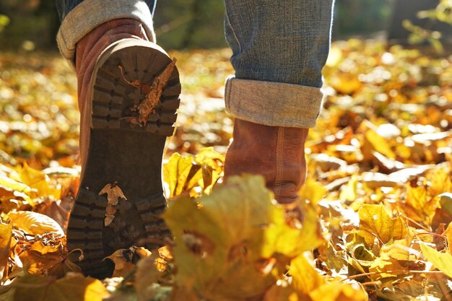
Is the rolled denim cuff located at (273,102) or the dry brown leaf located at (112,201) the larger object?
The rolled denim cuff
How wide does the boot seam located at (279,162) measure?
Approximately 0.8 centimeters
What's the grasp width for the brown leather boot located at (121,140)?
Approximately 9.4 centimeters
teleop here, will the dry brown leaf located at (112,201) fit between the pads at 7 centimeters open? Return a boolean.
True
What size is the brown leather boot located at (121,140) along its longest edge?
Approximately 29.1 centimeters
Tell me the distance between the camera and the dry brown leaf located at (112,201).
Approximately 94.2 centimeters
